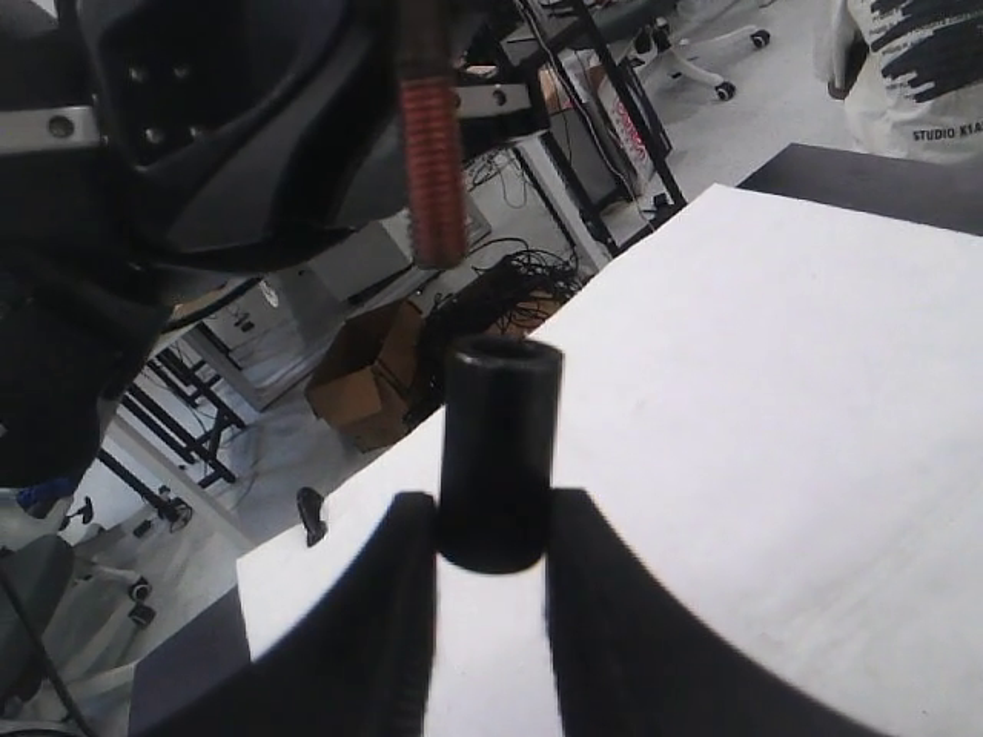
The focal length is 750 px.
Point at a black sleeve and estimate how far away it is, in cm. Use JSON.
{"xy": [499, 446], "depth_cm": 10.8}
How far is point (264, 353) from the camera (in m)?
3.299
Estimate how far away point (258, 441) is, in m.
2.791
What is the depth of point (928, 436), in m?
0.419
